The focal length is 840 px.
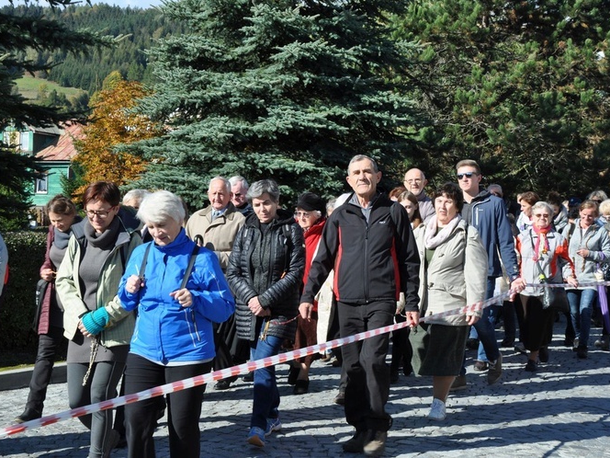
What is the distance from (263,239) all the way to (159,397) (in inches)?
85.9

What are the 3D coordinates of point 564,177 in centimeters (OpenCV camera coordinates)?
(734, -147, 2388)

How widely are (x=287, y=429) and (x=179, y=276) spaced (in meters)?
2.49

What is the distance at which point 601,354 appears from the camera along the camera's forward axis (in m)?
10.8

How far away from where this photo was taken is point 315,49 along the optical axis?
14.7 meters

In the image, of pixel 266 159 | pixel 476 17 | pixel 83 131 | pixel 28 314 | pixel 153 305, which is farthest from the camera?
pixel 83 131

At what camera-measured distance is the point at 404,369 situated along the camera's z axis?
30.4 ft

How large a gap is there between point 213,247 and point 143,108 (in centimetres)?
875

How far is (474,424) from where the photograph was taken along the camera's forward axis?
6.93 metres

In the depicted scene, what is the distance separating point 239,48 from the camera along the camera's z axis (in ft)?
50.9

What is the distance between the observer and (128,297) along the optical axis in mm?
4751

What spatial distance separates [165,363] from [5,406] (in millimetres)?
3754

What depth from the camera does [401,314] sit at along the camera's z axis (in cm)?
888

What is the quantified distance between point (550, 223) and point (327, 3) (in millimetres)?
7479

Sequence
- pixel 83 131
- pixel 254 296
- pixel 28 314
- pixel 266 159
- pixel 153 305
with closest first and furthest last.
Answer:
pixel 153 305, pixel 254 296, pixel 28 314, pixel 266 159, pixel 83 131

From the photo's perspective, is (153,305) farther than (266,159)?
No

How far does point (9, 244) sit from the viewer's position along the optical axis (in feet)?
33.3

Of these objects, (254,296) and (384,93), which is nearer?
(254,296)

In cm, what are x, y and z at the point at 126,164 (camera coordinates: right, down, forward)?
(-871, -316, 4094)

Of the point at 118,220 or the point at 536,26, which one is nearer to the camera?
the point at 118,220

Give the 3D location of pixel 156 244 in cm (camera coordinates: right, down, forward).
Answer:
(-85, 9, 480)

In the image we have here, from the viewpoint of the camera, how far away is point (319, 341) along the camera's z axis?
7.91 metres

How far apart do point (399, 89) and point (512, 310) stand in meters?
7.05
